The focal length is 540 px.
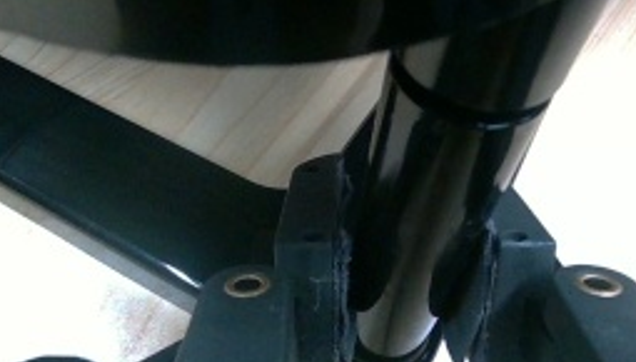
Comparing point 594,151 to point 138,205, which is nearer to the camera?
point 138,205

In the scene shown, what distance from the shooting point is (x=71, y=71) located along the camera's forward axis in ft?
0.51

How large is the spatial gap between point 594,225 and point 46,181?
132 mm

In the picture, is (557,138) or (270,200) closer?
(270,200)

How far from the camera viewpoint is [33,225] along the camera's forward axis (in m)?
0.13

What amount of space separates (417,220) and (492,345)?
24 millimetres

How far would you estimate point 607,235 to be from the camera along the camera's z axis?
5.14 inches

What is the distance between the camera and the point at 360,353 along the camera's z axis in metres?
0.09

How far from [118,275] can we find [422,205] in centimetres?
7.7

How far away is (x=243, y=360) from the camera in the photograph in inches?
2.43

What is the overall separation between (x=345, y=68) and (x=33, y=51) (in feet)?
0.29

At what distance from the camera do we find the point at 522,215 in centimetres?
8.3

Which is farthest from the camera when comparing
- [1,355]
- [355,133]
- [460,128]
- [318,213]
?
[355,133]

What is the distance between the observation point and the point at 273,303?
72 millimetres

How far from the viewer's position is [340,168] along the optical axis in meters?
0.10

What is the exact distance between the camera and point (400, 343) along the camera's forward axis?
90 millimetres

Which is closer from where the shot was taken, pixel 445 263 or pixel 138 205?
pixel 445 263

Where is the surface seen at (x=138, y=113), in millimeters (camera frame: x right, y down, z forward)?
(-47, -18, 148)

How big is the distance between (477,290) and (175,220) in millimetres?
59

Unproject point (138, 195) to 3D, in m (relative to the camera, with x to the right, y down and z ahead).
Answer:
(-0.040, 0.004, 0.124)

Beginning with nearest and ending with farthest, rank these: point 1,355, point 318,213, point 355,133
point 318,213, point 1,355, point 355,133

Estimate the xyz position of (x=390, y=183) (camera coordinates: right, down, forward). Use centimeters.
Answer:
(1.0, 0.0, 7.3)

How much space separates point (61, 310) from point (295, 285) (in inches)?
2.51
